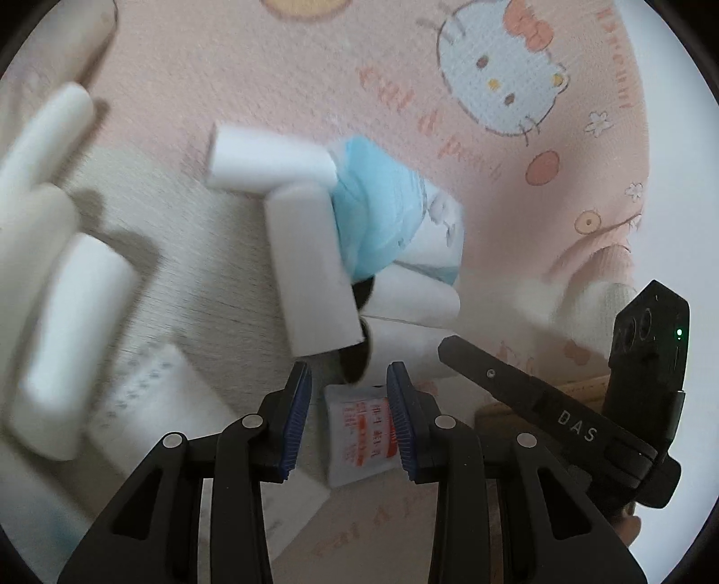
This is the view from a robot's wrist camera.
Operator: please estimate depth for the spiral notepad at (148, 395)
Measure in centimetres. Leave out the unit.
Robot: 10.4
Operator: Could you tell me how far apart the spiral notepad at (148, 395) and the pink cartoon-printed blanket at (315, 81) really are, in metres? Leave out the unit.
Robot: 0.223
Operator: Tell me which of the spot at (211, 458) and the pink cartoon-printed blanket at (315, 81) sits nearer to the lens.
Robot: spot at (211, 458)
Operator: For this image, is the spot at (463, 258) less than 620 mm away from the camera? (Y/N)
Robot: Y
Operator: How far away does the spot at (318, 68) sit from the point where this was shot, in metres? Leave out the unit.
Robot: 0.144
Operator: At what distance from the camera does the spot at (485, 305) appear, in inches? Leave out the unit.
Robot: 13.2
